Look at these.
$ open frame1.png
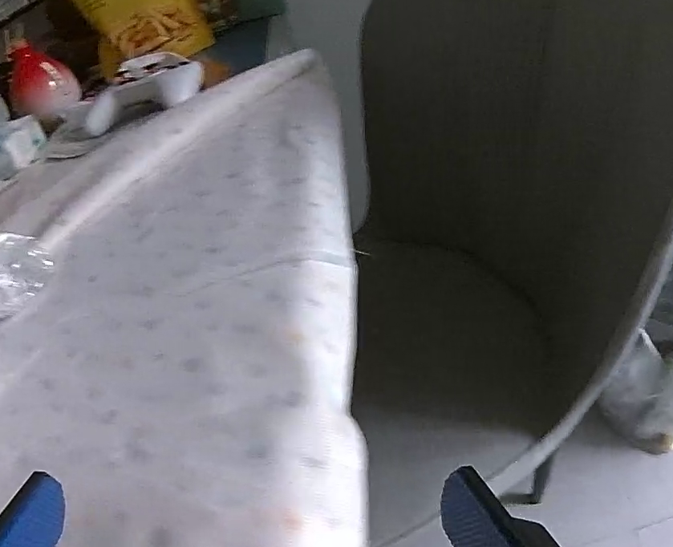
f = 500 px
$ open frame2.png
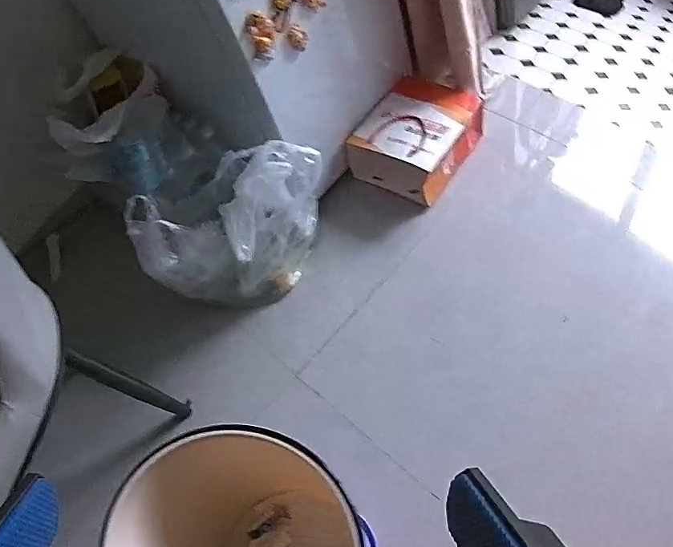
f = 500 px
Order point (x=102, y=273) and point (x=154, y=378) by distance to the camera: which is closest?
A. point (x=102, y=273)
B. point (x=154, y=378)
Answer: B
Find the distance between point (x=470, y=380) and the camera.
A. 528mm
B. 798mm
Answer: B
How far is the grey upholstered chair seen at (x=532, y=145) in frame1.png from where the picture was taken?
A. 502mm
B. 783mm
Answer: A
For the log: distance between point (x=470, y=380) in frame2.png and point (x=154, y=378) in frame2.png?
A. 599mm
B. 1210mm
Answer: A
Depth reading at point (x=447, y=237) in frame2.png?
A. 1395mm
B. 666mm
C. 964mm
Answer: C
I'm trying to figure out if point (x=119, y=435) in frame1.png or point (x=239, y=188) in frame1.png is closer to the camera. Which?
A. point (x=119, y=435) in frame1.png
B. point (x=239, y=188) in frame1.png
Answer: A
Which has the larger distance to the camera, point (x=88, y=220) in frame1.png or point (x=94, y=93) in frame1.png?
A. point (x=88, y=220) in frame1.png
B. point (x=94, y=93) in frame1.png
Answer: B
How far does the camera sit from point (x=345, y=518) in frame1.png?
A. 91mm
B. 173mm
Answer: B
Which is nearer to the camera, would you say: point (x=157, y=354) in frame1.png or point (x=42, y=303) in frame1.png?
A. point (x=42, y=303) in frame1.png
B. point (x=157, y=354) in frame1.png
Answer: B
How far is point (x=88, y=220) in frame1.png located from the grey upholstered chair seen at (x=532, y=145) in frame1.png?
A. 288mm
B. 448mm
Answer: B
